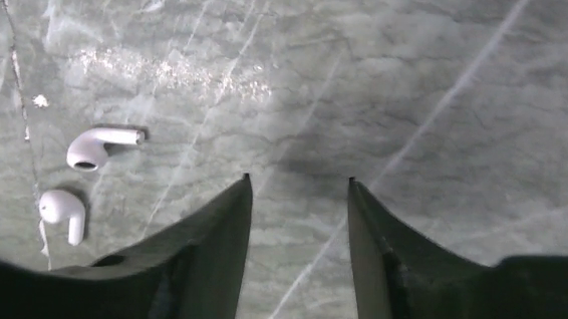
What's the distance from my viewpoint to the tiny pale earbud at pixel (x=58, y=205)? Answer in a sentence. -> It's about 17.5 centimetres away.
Tell me the sideways distance I'd have to cover to line up with the tiny pale earbud at pixel (x=58, y=205). Tell me briefly. -> Maybe 10.8 centimetres left.
